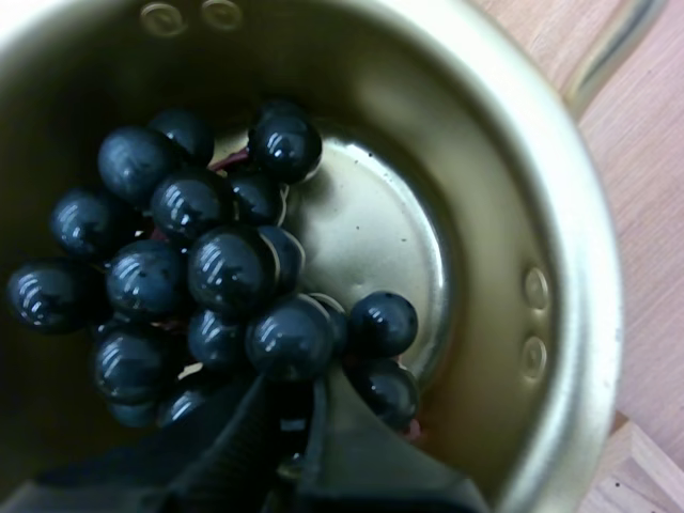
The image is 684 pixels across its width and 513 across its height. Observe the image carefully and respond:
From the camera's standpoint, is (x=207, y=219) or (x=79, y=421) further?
(x=79, y=421)

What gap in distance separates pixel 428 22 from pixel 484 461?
95 mm

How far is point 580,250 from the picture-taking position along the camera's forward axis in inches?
3.00

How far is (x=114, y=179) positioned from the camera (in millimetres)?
103

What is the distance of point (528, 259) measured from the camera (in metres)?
0.091

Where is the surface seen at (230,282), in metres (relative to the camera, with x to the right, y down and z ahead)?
(-0.025, 0.005, 0.090)

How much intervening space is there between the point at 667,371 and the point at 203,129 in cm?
17.6

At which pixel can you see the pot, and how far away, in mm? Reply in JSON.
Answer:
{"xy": [534, 192], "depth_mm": 81}

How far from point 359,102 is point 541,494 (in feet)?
0.354

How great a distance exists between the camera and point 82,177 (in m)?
0.127

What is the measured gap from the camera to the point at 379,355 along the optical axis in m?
0.116

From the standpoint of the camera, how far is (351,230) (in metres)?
0.150

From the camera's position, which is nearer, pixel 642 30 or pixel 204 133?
pixel 204 133

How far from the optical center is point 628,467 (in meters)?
0.133

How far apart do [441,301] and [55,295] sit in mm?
114

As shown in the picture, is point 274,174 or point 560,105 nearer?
point 560,105

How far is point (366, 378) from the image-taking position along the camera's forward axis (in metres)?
0.110

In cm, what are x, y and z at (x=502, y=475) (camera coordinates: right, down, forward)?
(3.3, 4.5, 8.6)
